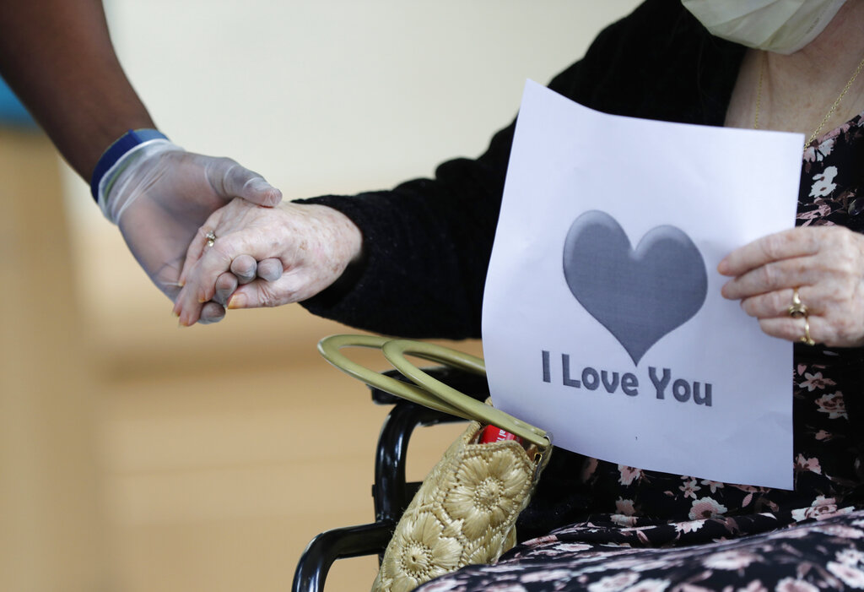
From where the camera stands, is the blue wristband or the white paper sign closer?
white paper sign

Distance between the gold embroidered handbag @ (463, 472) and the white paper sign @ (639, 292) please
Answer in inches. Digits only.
7.4

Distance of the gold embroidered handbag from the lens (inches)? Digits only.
34.9

